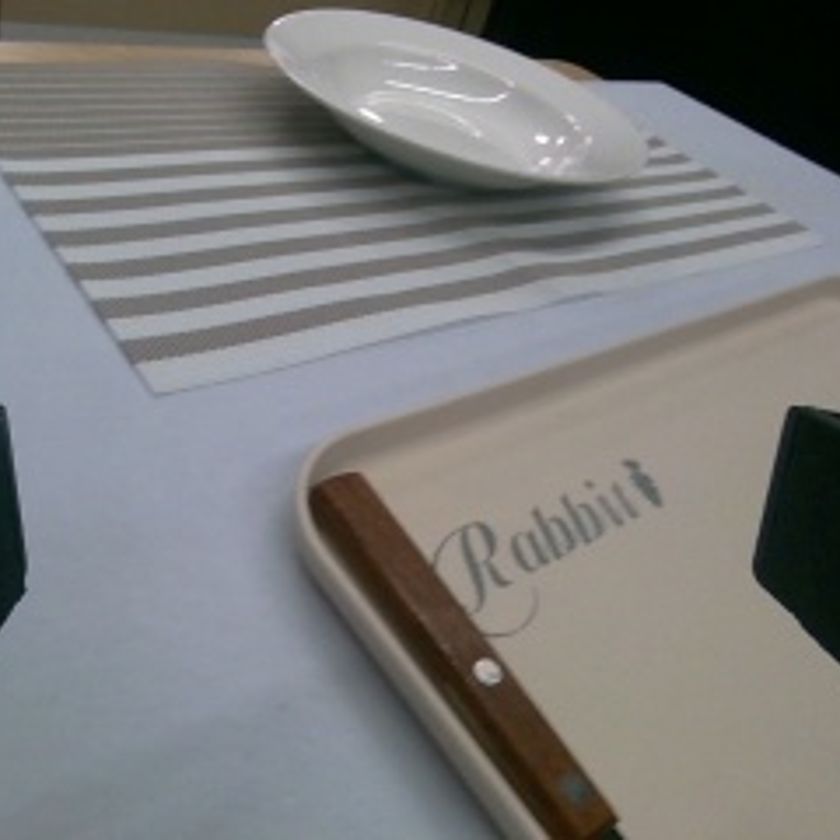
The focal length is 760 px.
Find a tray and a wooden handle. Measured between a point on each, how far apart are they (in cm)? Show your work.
Tray: at (733, 743), depth ≈ 18.1 cm
Wooden handle: at (435, 628), depth ≈ 17.0 cm
Gap in the image plane ≈ 8.0 cm
Depth gap = 18.1 - 17.0 = 1.1 cm
Distance = √(gap in the image plane² + depth gap²) = √(8.0² + 1.1²) = 8.1 cm
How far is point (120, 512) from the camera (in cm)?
19.2
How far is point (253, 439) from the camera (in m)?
0.22
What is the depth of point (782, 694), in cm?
19.6
